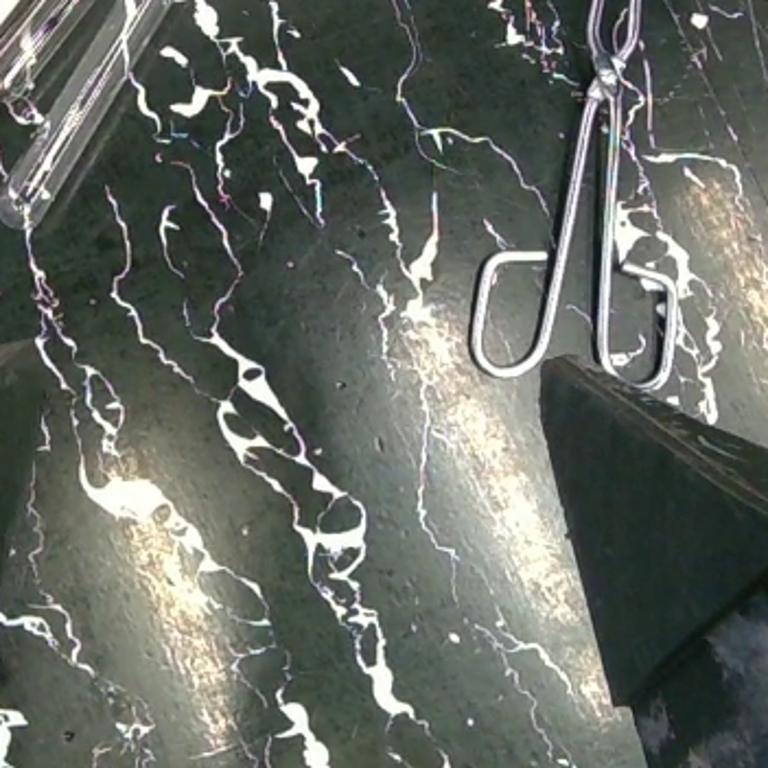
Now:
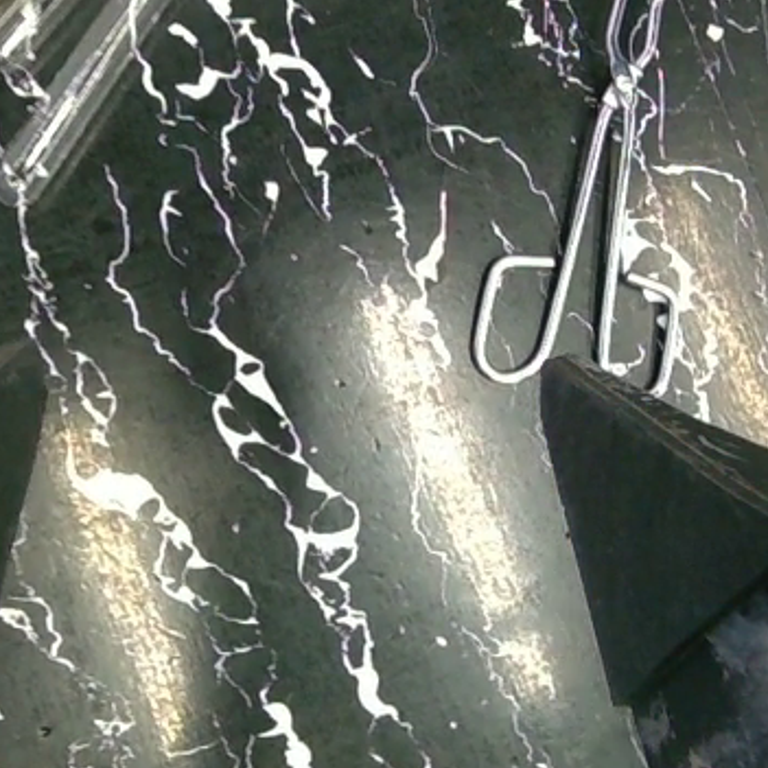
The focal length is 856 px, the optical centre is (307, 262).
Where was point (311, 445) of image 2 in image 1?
[315, 447]
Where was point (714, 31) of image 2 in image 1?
[698, 19]
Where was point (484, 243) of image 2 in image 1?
[478, 241]
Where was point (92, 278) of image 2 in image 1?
[97, 294]
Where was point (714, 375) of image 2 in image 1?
[718, 360]
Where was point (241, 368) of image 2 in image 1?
[244, 374]
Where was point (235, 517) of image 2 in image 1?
[243, 520]
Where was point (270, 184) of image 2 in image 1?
[263, 195]
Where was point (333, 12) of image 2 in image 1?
[318, 25]
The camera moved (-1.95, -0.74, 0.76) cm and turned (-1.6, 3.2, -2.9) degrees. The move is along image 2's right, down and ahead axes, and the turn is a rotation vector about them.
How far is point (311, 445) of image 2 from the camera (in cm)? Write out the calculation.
Match in image 1: (315, 447)
Lens distortion: small
With the camera's turn undone = (315, 447) rotated by (1.6, -3.2, 2.9) degrees = (259, 421)
Disparity in x = 259 − 311 = -52 px
Pixels from centre = 259 − 307 = -48 px
Depth = (focal length × move right − pixels from centre × move ahead) ÷ disparity = (856 × (-1.95) − (-48) × 0.76) ÷ (-52) = (-1669.2 − (-36.48)) ÷ (-52) = -1632.72 ÷ (-52) = 31.4 cm
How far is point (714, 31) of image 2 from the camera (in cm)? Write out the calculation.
Match in image 1: (698, 19)
Lens distortion: small
With the camera's turn undone = (698, 19) rotated by (1.6, -3.2, 2.9) degrees = (657, 18)
Disparity in x = 657 − 714 = -57 px
Pixels from centre = 657 − 307 = 350 px
Depth = (focal length × move right − pixels from centre × move ahead) ÷ disparity = (856 × (-1.95) − 350 × 0.76) ÷ (-57) = (-1669.2 − 266) ÷ (-57) = -1935.2 ÷ (-57) = 34.0 cm
